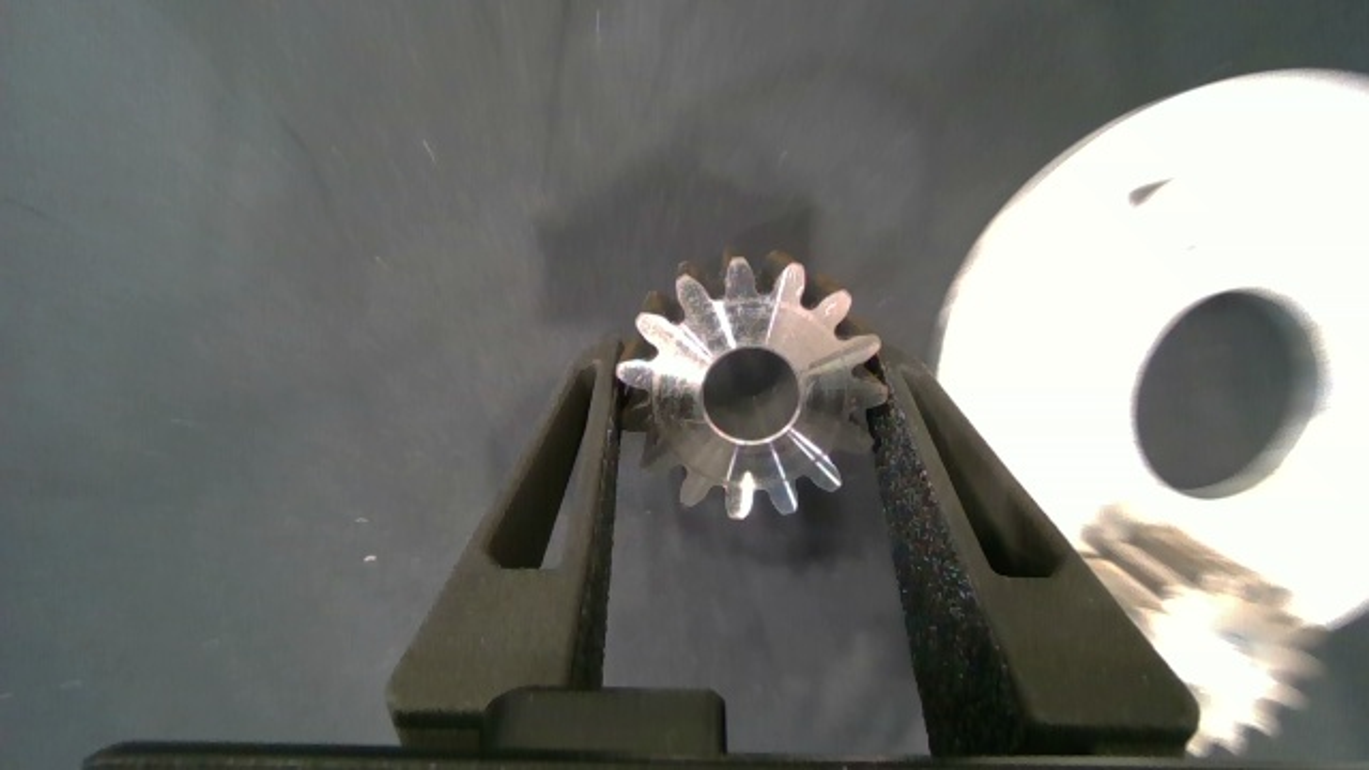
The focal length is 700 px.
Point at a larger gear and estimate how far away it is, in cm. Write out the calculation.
Pixel: (724, 413)
Edges: (705, 287), (812, 481)
Span in the image = √((812 − 705)² + (481 − 287)²) = 222 px
Actual span ≈ 3.6 cm
Depth = focal length × actual span ÷ span in the image = 700 × 3.6 ÷ 222 = 11.4 cm
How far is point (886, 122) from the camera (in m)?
0.15
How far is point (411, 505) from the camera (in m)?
0.17
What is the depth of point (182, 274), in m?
0.15
